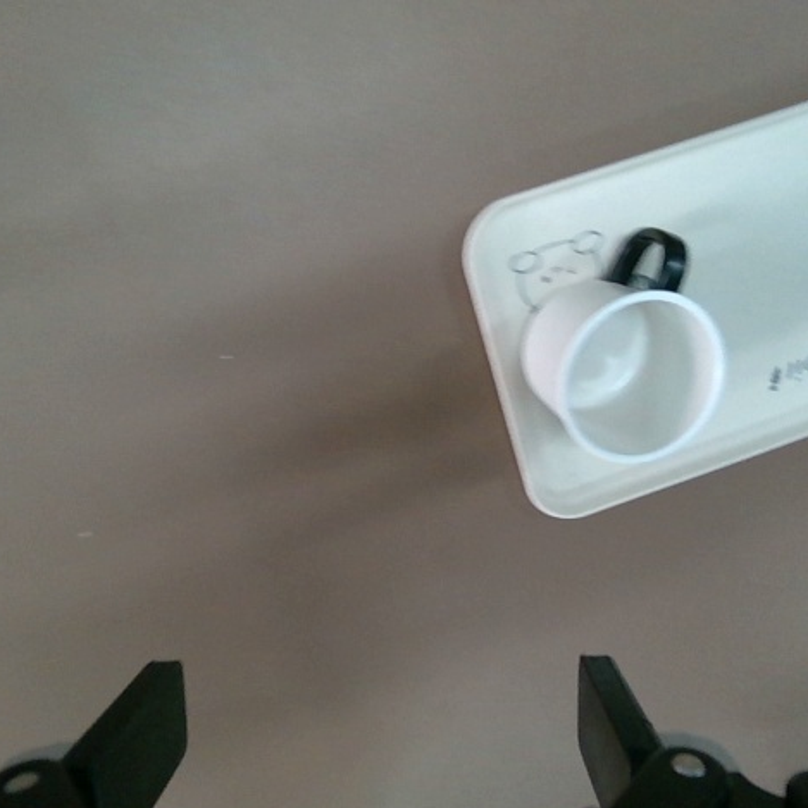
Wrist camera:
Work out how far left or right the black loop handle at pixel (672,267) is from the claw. Best guess: 15.9 centimetres right.
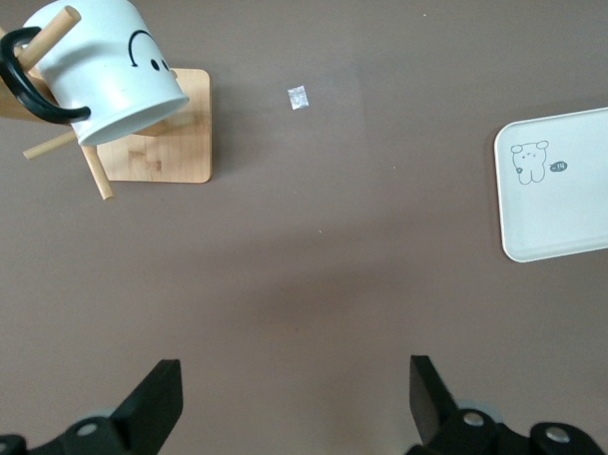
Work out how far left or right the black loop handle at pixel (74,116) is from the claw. Best guess: 16.1 centimetres left.
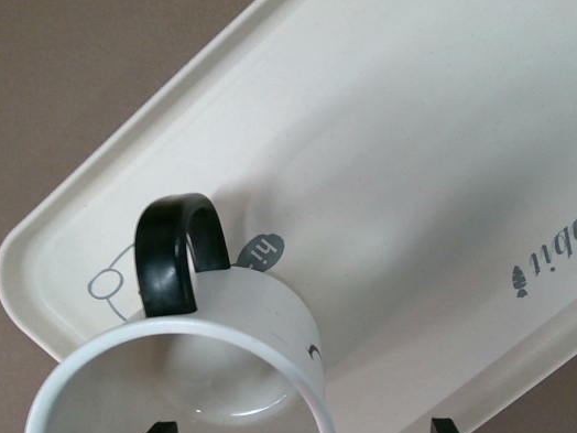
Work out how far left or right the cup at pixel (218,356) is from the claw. Best guess: 4.7 centimetres left.
